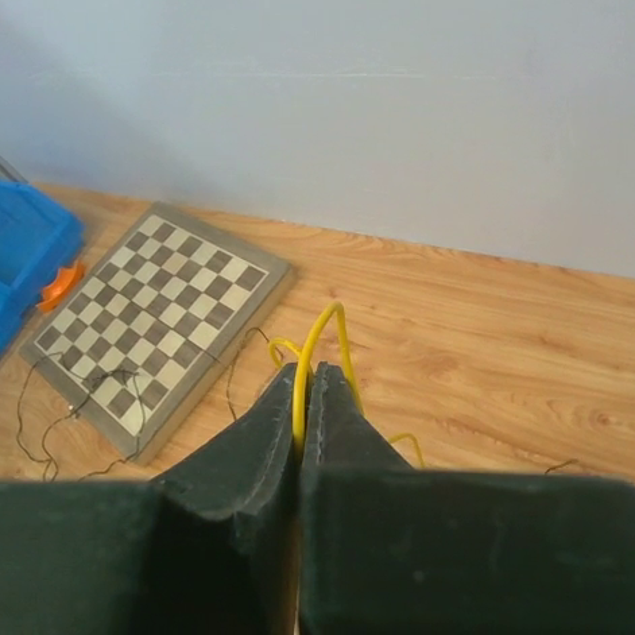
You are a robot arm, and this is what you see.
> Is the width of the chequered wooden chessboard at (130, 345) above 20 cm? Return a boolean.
true
